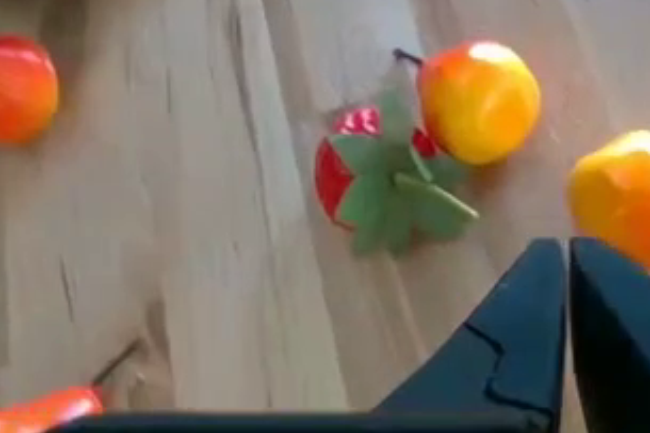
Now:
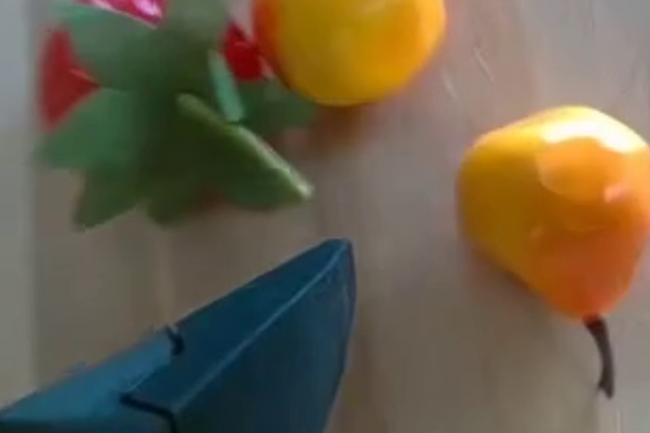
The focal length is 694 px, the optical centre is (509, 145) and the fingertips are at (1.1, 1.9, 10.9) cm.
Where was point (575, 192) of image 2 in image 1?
[639, 187]
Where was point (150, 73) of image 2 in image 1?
[378, 164]
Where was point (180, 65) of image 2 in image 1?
[392, 156]
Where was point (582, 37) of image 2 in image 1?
[636, 84]
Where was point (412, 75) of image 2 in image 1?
[527, 135]
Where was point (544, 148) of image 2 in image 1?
[613, 161]
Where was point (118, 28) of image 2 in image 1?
[357, 142]
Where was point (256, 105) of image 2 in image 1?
[437, 172]
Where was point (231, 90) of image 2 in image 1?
[422, 165]
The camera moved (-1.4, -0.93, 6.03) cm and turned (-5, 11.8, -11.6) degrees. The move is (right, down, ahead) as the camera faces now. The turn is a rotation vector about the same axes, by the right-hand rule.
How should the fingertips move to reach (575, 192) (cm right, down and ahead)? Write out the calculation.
Same point in image 1: (639, 187)
Lens distortion: small
Corrected for the turn = (639, 187) rotated by (5, -11.8, 11.6) degrees = (491, 137)
Disparity in x = 491 - 575 = -84 px
Pixels from centre = 491 - 509 = -18 px
Depth = (focal length · move right - pixels from centre · move ahead) / disparity = (694 · (-1.4) - (-18) · 6.03) / (-84) = (-971.6 - (-108.54)) / (-84) = -863.06 / (-84) = 10.3 cm
Right of the camera = (x - centre x) · depth / focal length = (575 - 509) · 10.3 / 694 = 1.0 cm
Down from the camera = (y - centre y) · depth / focal length = (192 - 145) · 10.3 / 694 = 0.7 cm
From the fingertips = (right, down, depth) - fingertips = (1.0, 0.7, 10.3) - (1.1, 1.9, 10.9) = (-0.1, -1.2, -0.6) cm
Would closing now pinch that exact spot? maybe
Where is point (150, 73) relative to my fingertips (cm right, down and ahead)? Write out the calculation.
Same point in image 1: (378, 164)
Lens distortion: small
Corrected for the turn = (378, 164) rotated by (5, -11.8, 11.6) degrees = (227, 59)
Disparity in x = 227 - 150 = 77 px
Pixels from centre = 227 - 509 = -282 px
Depth = (focal length · move right - pixels from centre · move ahead) / disparity = (694 · (-1.4) - (-282) · 6.03) / 77 = (-971.6 - (-1700.46)) / 77 = 728.86 / 77 = 9.5 cm
Right of the camera = (x - centre x) · depth / focal length = (150 - 509) · 9.5 / 694 = -4.9 cm
Down from the camera = (y - centre y) · depth / focal length = (73 - 145) · 9.5 / 694 = -1.0 cm
From the fingertips = (right, down, depth) - fingertips = (-4.9, -1.0, 9.5) - (1.1, 1.9, 10.9) = (-6.0, -2.9, -1.4) cm
Would closing now pinch that exact spot? no
